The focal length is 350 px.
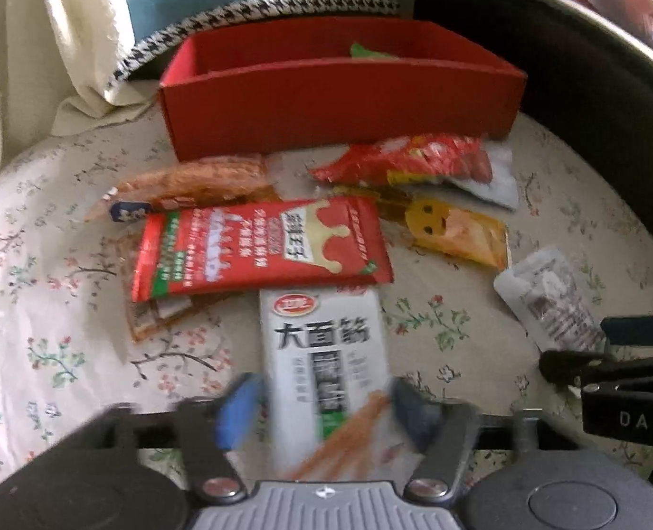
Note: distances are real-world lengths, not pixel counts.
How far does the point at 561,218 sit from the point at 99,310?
1.059 ft

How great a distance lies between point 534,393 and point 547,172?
0.20 metres

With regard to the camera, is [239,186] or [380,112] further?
[380,112]

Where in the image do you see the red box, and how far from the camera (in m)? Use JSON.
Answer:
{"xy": [340, 108], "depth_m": 0.235}

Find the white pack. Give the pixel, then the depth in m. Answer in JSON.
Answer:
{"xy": [322, 341], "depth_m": 0.159}

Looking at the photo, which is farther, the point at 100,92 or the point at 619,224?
the point at 100,92

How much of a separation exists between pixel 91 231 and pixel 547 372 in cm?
29.8

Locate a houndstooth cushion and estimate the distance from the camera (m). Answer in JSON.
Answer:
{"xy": [226, 19], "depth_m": 0.292}

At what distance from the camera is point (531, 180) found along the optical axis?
0.25m

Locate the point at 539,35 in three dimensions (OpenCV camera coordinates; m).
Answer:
(0.206, -0.232, 0.244)

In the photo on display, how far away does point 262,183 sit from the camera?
190 mm

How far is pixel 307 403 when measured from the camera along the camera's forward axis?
0.14 metres

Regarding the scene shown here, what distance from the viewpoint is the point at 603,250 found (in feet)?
0.70

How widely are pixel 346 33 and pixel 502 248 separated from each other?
0.30 metres

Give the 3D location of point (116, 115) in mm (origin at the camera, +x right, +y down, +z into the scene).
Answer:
(-218, -164, 301)

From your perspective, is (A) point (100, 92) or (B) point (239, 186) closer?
(B) point (239, 186)

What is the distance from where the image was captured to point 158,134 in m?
0.28

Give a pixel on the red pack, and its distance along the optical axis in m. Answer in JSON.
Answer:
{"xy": [255, 251], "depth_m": 0.174}

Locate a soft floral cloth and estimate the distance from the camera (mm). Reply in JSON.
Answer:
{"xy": [36, 303], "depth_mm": 173}

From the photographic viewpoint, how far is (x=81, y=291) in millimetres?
179

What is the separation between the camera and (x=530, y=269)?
0.19 meters

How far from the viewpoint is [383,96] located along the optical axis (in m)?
0.23
